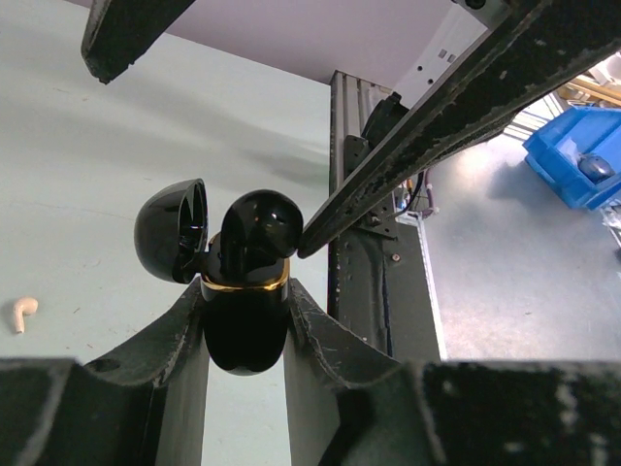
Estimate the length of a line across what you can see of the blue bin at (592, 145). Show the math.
Physical size: about 18.5 cm
Edge pixels: (592, 107), (592, 209)
Size in pixels = 209 - 107 = 102 px
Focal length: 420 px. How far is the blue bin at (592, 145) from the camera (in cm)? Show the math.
Depth = focal length * physical size / size in pixels = 420 * 18.5 / 102 = 76.2 cm
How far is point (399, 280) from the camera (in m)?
0.50
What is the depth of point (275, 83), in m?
0.73
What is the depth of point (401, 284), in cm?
49.8
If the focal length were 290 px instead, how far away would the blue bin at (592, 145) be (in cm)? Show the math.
Depth = focal length * physical size / size in pixels = 290 * 18.5 / 102 = 52.6 cm
